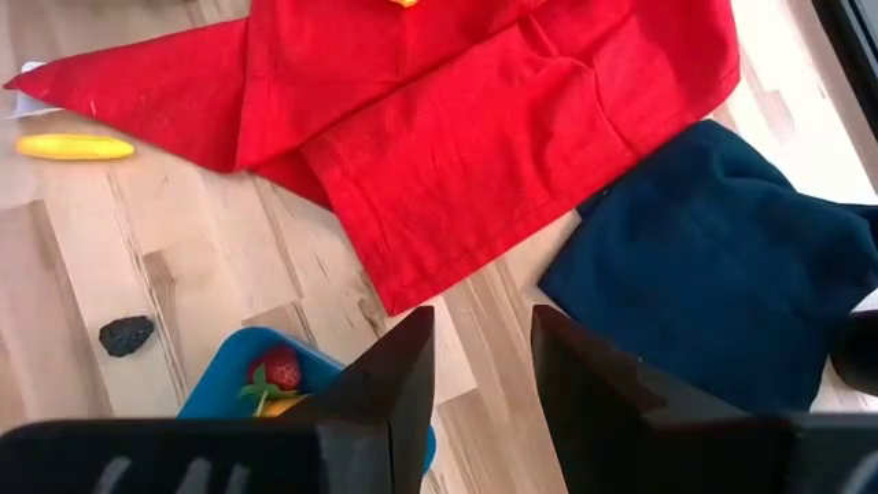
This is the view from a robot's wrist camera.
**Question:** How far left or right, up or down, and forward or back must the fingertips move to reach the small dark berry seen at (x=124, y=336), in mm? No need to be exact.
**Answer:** Approximately 206 mm to the left, 87 mm down and 132 mm forward.

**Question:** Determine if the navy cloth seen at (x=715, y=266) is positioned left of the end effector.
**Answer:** no

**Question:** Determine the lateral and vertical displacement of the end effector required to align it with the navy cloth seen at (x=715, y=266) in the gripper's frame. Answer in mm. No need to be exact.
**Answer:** The in-plane displacement from the gripper axis to the navy cloth seen at (x=715, y=266) amounts to 196 mm to the right and 78 mm down.

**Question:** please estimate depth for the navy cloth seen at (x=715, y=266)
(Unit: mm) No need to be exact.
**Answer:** 341 mm.

